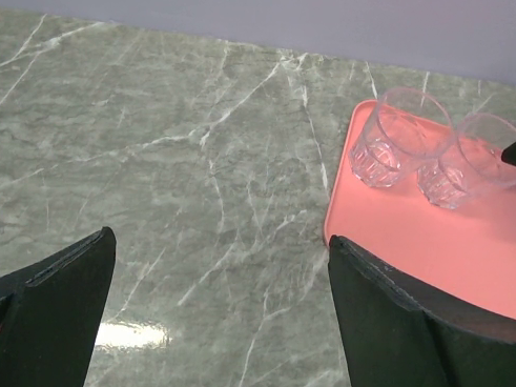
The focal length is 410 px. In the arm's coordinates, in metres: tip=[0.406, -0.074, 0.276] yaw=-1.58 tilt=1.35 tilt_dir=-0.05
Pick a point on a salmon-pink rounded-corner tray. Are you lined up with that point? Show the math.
Salmon-pink rounded-corner tray: pixel (498, 251)
Where the gripper would land if it went straight down: (179, 338)
Gap right in the picture ~ 0.356 m
Gap up in the picture ~ 0.105 m
Picture right, in the arm's axes = (cos(yaw), sin(yaw)) = (cos(-1.58), sin(-1.58)) = (-0.009, -1.000)
Picture up, in the arm's axes = (-sin(yaw), cos(yaw)) = (1.000, -0.009)
Move = gap right * picture right + gap up * picture up = 0.356 * (-0.009, -1.000) + 0.105 * (1.000, -0.009) = (0.102, -0.357) m
Target = tip + move = (0.406, -0.074) + (0.102, -0.357) = (0.508, -0.431) m
Length of the move = sqrt(0.102**2 + (-0.357)**2) = 0.371 m
Lined up (within 0.02 m)? 0.371 >= 0.02, so no
